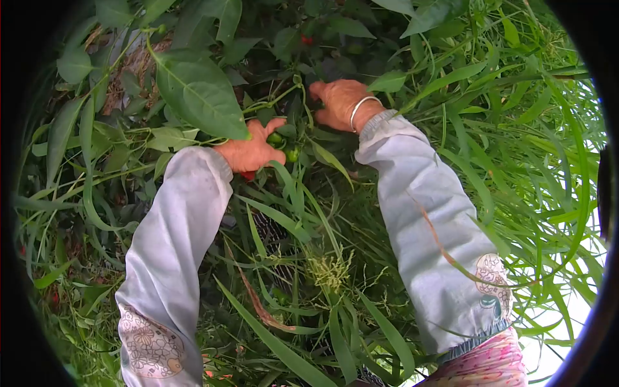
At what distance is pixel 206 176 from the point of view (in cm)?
19.7

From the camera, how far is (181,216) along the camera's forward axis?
0.546 ft

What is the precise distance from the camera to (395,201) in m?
0.223

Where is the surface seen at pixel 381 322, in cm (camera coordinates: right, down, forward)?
(5.5, 10.1, 12.4)

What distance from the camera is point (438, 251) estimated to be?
0.153 m

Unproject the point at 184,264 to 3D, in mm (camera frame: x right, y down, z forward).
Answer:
(-128, 71, 159)

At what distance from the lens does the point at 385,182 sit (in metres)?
0.227

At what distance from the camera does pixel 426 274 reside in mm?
151

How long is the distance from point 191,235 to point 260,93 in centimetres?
31.1

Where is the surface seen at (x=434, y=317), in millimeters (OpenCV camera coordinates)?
(110, 111, 125)

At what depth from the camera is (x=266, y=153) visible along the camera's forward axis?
249 millimetres

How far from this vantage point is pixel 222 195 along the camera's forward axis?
0.199 metres

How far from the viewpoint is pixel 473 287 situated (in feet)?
0.405
